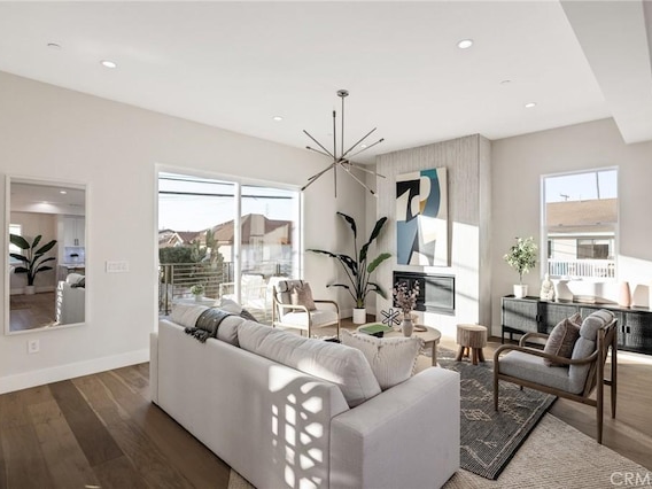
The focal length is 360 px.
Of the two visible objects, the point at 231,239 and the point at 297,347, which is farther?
the point at 231,239

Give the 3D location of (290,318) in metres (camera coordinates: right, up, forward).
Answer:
(-0.44, -0.94, 4.56)

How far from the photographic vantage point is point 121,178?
4.09 m

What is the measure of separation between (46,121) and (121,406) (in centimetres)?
284

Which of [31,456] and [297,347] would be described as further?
[31,456]

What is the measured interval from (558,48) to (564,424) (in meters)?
2.95

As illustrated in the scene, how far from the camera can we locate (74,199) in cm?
376

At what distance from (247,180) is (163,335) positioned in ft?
9.57

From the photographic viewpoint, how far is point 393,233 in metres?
6.23

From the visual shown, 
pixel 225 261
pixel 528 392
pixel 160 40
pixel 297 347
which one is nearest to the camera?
pixel 297 347

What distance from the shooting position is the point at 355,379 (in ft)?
5.63

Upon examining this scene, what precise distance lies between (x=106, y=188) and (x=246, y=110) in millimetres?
1778

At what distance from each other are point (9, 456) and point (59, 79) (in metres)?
3.23

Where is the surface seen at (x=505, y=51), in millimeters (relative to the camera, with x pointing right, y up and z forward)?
(1453, 1563, 2870)

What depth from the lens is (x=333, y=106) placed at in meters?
4.06

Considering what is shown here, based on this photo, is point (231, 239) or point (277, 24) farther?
point (231, 239)

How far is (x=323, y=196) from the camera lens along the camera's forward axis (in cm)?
632

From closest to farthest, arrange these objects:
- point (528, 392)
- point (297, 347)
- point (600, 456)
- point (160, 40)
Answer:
point (297, 347), point (600, 456), point (160, 40), point (528, 392)

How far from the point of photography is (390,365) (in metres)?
1.89

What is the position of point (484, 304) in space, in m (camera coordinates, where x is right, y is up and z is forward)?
(2.36, -0.89, 5.26)

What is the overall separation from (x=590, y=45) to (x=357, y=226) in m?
5.02

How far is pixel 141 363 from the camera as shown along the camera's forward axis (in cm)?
418

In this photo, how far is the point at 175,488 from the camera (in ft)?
6.64
